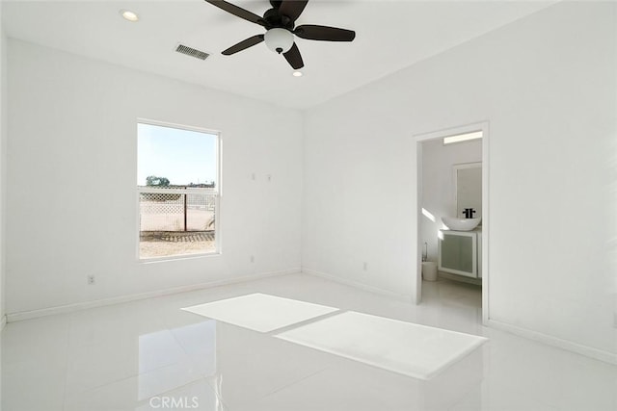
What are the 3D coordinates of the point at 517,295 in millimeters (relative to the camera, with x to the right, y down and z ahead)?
(2080, 894, 2914)

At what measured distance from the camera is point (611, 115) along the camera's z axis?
7.79 ft

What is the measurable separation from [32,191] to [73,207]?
0.41 m

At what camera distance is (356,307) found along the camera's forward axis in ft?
11.9

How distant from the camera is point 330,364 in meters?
2.30

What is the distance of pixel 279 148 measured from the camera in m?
5.33

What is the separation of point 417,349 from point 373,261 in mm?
1881

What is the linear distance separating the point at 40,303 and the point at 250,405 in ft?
9.99

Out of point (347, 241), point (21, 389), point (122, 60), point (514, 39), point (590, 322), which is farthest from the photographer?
point (347, 241)

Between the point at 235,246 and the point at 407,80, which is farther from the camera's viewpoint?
the point at 235,246

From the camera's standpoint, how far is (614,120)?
2.36 meters

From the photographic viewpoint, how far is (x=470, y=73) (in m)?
3.25

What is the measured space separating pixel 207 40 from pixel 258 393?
3.41 meters

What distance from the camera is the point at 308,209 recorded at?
5535 millimetres

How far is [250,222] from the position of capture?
16.3 ft

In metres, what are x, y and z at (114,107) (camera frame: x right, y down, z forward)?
(-2.49, -1.26, 3.74)

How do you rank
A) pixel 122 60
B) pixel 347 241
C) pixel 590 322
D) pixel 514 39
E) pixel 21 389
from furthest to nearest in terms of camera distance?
pixel 347 241
pixel 122 60
pixel 514 39
pixel 590 322
pixel 21 389

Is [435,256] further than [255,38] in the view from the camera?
Yes

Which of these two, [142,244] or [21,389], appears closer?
[21,389]

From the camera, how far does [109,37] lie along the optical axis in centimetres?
313

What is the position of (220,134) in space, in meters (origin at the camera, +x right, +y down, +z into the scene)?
(-1.41, -1.14, 4.68)

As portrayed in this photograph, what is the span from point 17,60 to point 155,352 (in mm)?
3457

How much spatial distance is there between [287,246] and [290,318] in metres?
2.25
